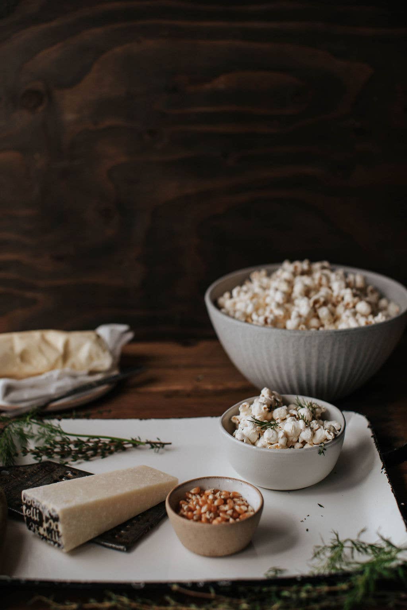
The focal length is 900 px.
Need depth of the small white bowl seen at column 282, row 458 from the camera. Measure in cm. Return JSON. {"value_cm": 85.1}
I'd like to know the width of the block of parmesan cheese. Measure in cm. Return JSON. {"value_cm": 5.3}
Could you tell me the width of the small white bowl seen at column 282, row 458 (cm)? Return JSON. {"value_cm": 10.7}
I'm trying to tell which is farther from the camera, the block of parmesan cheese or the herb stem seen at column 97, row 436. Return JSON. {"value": "herb stem"}
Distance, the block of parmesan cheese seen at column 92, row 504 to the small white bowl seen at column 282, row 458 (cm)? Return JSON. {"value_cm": 18.3}
